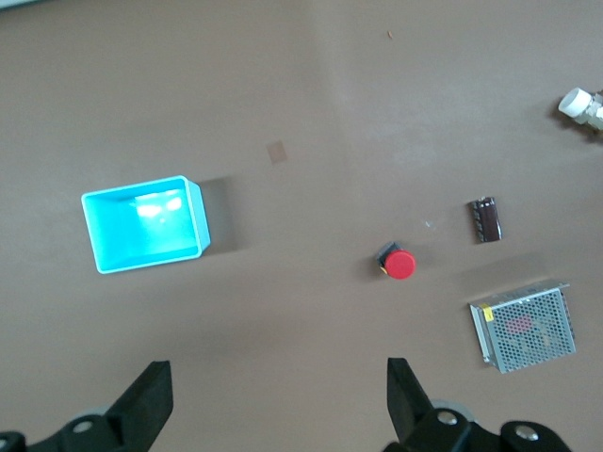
Question: So how far away from us is the spot at pixel (293, 157) in this picture?
Answer: It's about 53 centimeters away.

Question: How far from the spot at pixel (231, 72) is the spot at pixel (422, 69)?
Answer: The distance is about 27 centimeters.

Question: Let me check the distance from the spot at pixel (570, 154) to the spot at pixel (293, 157).
Answer: Roughly 40 centimeters.

Question: Please compute the straight-line distance between the spot at pixel (565, 310) and the spot at pixel (297, 123).
Answer: approx 47 centimeters

Question: Given 30 centimeters, is the spot at pixel (66, 266) nearer the camera than that? (Y/N)
Answer: N.

Question: Depth to the spot at pixel (297, 123), please.
Answer: 53 centimeters or so.

Question: Depth reading at the spot at pixel (422, 69)?
Answer: About 52 centimeters from the camera.

Question: What is the depth value of the spot at pixel (565, 310)?
Answer: The camera is 51 centimeters from the spot at pixel (565, 310).

